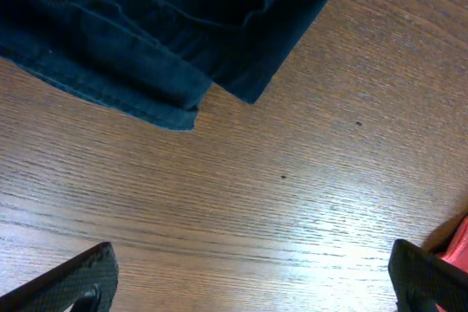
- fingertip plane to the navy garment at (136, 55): 4 cm.
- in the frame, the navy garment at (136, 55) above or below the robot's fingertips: Above.
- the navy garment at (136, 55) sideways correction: 4 cm to the left.
